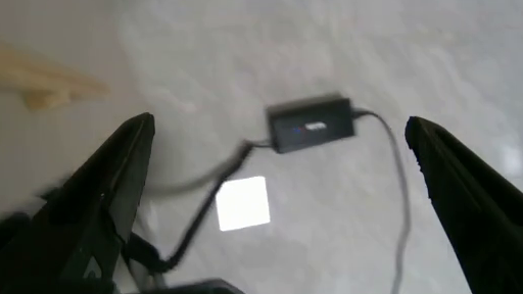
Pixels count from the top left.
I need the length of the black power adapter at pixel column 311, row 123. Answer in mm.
214 mm
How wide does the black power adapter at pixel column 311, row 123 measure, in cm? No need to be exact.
12 cm
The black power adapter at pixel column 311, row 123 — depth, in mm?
811 mm
